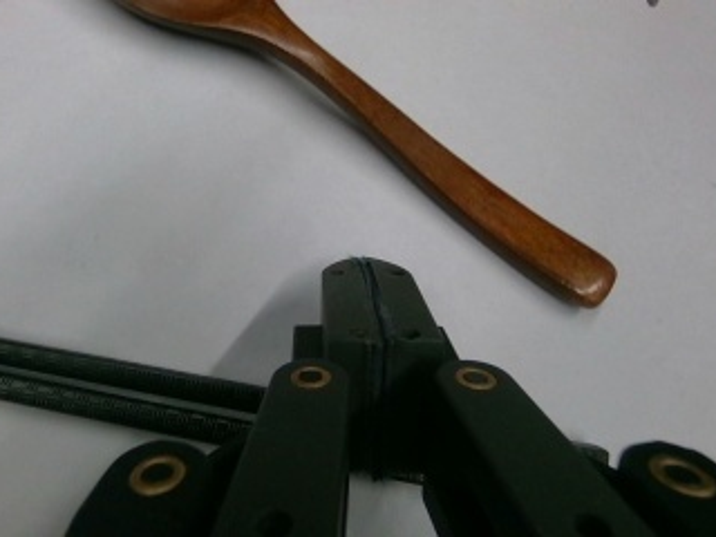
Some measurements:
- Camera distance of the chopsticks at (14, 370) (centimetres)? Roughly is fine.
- It's roughly 10cm from the lens.
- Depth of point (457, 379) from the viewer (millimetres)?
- Maybe 72mm.
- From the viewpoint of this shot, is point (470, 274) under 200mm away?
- Yep.
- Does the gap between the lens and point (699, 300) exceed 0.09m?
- Yep.
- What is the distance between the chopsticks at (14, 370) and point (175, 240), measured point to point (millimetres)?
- 44mm or so.
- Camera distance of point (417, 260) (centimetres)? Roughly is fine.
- 13cm, roughly.
